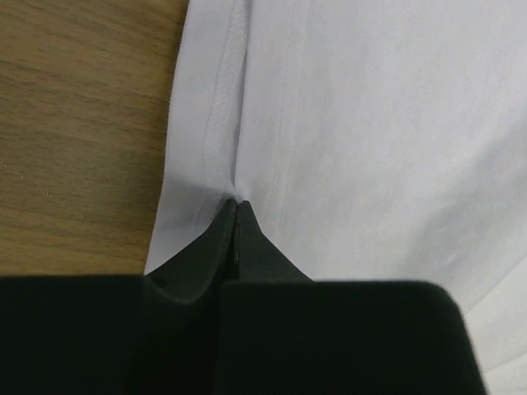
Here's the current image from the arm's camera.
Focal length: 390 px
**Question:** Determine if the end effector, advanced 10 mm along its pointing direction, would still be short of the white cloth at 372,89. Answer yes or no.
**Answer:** Yes

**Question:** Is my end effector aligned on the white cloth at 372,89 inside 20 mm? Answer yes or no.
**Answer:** No

